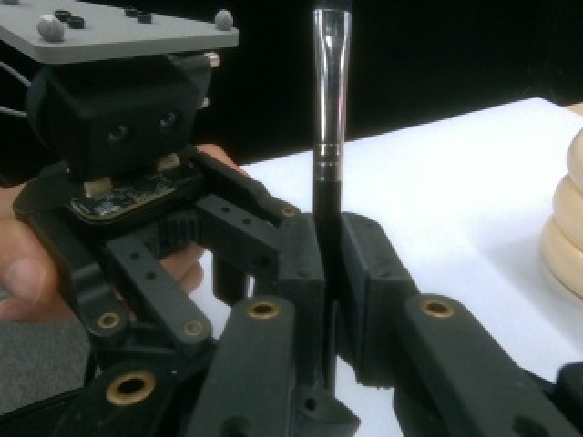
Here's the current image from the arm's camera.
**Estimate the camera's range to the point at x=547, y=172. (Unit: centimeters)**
37.3 centimeters

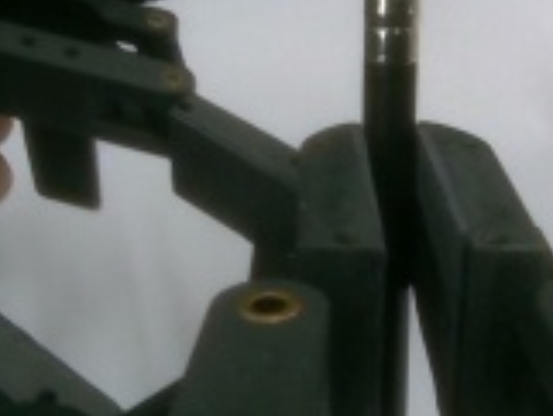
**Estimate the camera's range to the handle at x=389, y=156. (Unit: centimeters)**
8.6 centimeters

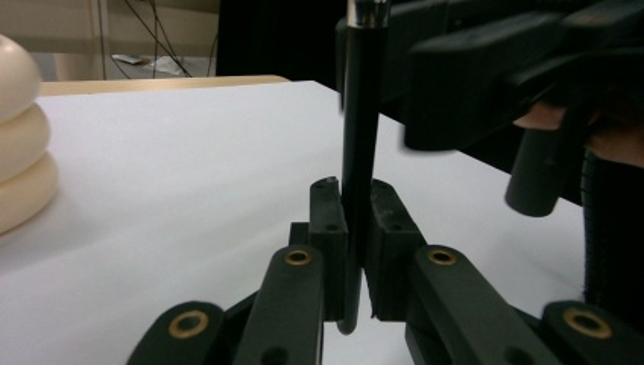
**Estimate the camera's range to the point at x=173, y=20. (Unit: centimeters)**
157.6 centimeters

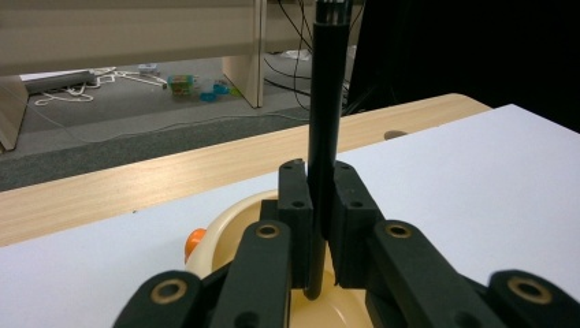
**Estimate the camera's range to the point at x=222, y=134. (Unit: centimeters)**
157.2 centimeters

